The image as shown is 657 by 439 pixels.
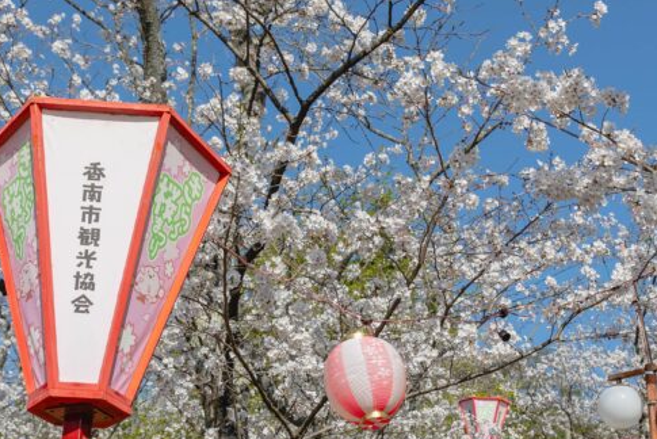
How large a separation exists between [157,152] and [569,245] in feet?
15.6

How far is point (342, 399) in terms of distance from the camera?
4.14m

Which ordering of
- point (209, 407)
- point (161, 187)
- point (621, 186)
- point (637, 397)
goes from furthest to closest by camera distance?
point (637, 397) > point (209, 407) > point (621, 186) > point (161, 187)

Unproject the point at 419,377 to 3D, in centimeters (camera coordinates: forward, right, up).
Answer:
(618, 61, -107)

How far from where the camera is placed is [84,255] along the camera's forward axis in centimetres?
332

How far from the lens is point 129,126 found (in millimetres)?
3475

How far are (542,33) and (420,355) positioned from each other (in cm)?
240

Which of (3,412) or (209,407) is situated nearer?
(209,407)

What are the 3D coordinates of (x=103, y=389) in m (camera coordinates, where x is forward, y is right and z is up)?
(3.17, -0.79, -0.60)

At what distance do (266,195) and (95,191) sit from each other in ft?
8.83

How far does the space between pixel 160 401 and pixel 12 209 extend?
4.82 meters

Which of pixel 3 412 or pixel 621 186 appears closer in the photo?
pixel 621 186

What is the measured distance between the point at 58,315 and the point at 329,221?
3.81m

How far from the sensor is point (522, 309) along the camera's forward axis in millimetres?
6111

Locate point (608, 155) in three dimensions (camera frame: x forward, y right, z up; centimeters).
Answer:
(491, 148, 34)

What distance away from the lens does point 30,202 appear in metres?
3.40

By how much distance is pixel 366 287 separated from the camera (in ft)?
29.2

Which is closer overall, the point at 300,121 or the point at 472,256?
the point at 300,121

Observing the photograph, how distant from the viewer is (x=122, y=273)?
333cm

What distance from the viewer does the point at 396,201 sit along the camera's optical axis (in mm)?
6990

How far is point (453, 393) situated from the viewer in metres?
12.4

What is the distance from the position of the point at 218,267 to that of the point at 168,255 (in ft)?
7.47

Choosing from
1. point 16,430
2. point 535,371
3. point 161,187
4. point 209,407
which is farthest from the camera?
point 535,371
